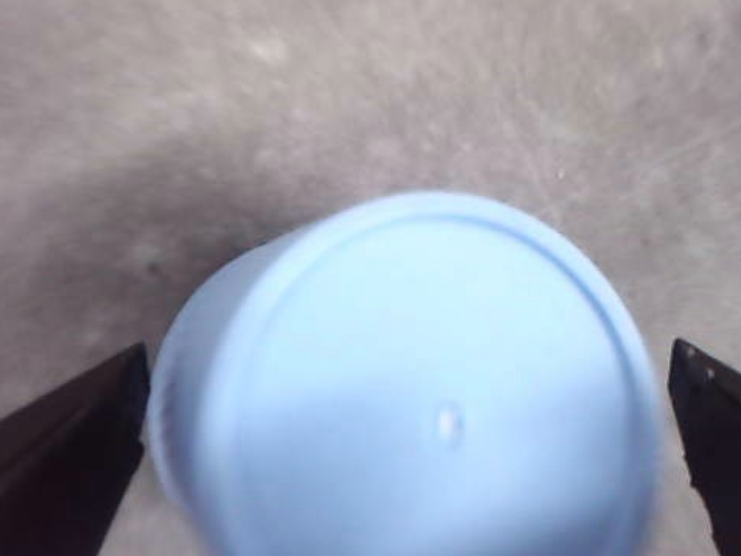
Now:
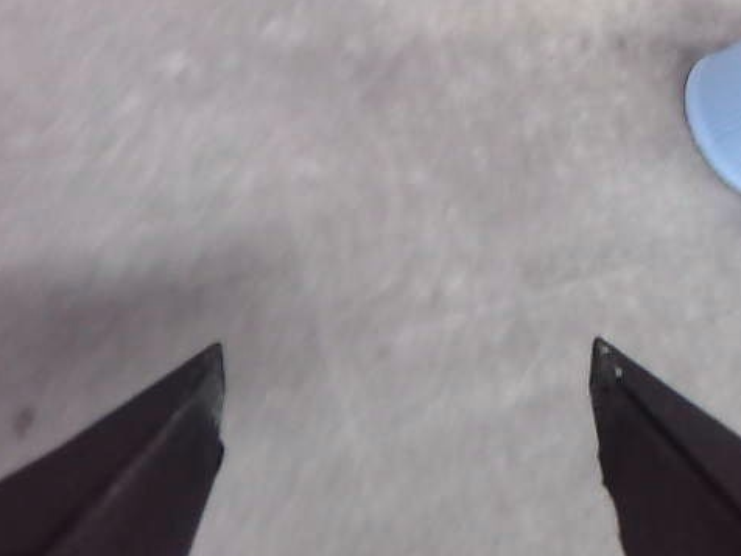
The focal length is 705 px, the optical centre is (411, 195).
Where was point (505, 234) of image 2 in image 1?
hidden
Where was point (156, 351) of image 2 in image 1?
out of view
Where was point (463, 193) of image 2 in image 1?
hidden
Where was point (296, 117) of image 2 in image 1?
hidden
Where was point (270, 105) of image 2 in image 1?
hidden
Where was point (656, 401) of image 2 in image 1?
on the gripper
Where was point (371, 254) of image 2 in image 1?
hidden
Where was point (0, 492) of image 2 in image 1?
on the gripper
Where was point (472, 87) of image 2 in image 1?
[555, 157]
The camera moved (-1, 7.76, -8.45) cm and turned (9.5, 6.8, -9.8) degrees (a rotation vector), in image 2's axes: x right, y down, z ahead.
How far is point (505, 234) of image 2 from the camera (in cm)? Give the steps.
In image 1: hidden, so can't triangulate
Depth ~ 29.1 cm
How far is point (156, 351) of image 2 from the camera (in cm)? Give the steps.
In image 1: out of view, so can't triangulate
Depth ~ 22.2 cm
